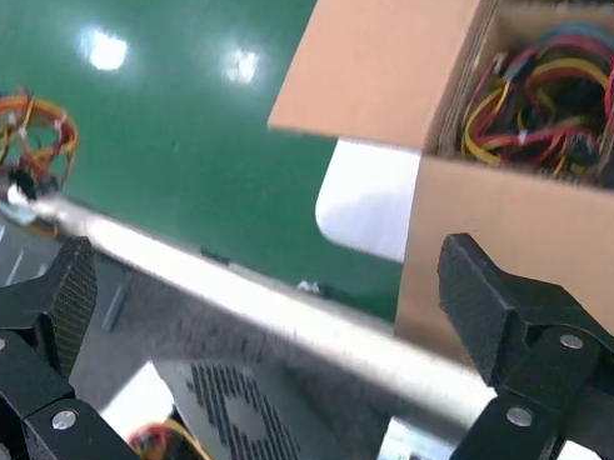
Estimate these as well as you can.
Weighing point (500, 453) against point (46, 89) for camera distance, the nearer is point (500, 453).
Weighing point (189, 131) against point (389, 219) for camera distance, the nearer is point (389, 219).
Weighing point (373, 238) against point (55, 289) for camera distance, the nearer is point (55, 289).
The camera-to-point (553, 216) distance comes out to 29.9 cm.
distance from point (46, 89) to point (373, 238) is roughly 183.9 cm
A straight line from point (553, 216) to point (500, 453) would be 24.0 cm long.
